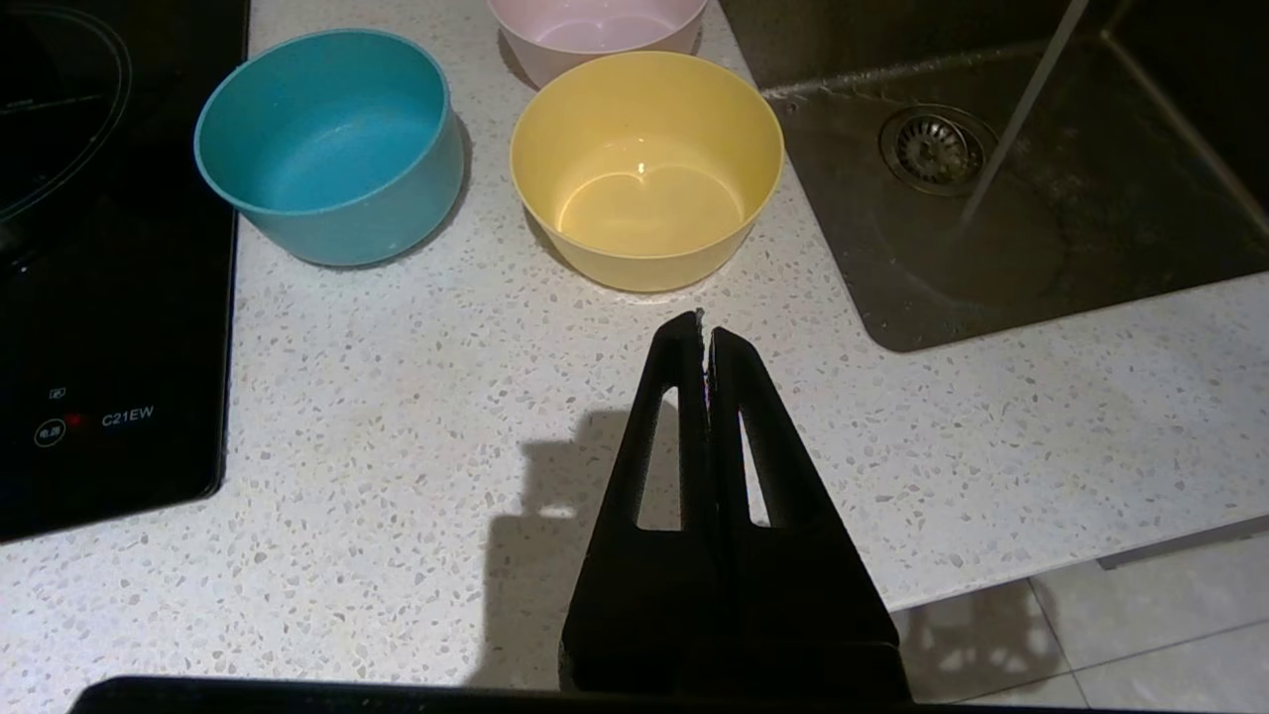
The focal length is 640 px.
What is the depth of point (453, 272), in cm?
29.9
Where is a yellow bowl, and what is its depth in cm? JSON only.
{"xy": [645, 140], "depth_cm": 32.1}
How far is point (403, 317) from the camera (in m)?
0.289
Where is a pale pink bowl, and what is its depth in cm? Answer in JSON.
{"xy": [561, 33], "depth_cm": 38.0}
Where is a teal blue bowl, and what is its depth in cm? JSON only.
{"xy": [328, 142], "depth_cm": 32.7}
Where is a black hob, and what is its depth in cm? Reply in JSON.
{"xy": [116, 226], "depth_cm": 31.2}
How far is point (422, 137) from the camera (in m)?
0.325
